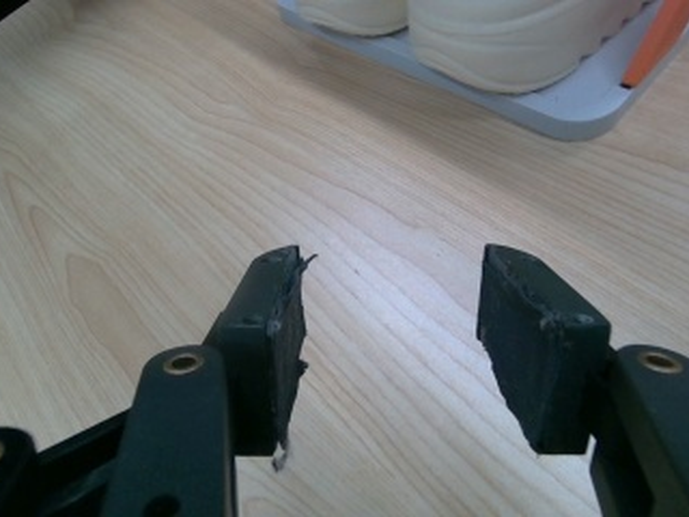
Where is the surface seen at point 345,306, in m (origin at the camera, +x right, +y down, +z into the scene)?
(0.001, 0.021, 0.205)

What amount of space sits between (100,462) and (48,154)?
1.046ft

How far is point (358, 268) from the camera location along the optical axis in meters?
0.212

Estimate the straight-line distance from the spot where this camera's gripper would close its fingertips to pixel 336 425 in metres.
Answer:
0.091

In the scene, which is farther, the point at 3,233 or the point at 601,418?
the point at 3,233

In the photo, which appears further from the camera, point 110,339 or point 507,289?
point 110,339

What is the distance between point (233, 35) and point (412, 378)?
0.899ft

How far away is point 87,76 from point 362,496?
0.354 m

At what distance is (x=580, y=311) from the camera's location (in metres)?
0.073

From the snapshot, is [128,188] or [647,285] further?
[128,188]

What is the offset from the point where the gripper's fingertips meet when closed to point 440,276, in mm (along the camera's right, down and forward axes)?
(30, 1, 87)

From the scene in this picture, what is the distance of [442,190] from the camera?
221 mm

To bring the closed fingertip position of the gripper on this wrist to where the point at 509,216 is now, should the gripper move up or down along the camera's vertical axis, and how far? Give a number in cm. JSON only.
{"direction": "up", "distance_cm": 2.5}

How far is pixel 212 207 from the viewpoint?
0.254m

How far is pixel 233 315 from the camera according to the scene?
0.075 m

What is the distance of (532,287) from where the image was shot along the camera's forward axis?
0.265 ft

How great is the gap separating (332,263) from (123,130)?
0.189 metres

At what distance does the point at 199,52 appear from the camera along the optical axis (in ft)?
1.087

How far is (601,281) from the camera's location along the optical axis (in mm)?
180

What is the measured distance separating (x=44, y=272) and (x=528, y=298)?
272 millimetres

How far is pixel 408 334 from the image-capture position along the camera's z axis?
7.52 inches

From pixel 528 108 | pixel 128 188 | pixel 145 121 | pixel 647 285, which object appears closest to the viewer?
pixel 647 285

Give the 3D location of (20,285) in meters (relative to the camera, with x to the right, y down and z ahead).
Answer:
(-0.181, 0.015, 0.264)

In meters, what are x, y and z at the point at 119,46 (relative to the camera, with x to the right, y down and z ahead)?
(-0.174, -0.165, 0.365)

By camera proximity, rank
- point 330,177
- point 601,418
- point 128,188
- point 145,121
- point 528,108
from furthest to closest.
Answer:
point 145,121 > point 128,188 > point 330,177 > point 528,108 > point 601,418

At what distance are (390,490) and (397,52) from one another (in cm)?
21.9

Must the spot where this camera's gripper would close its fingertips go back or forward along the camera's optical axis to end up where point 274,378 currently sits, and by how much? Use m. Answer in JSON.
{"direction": "back", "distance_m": 0.038}
